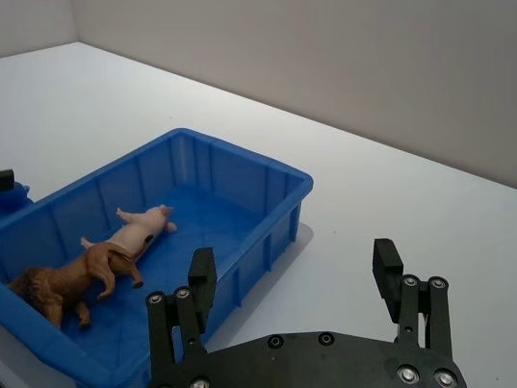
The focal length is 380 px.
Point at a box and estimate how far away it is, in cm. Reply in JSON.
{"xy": [238, 168], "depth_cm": 40.8}
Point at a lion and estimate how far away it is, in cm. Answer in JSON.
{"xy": [74, 277], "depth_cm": 29.5}
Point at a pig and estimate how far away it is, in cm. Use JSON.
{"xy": [136, 232], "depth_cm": 34.8}
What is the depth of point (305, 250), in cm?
38.7
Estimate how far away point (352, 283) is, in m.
0.355
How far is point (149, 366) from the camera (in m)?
0.221
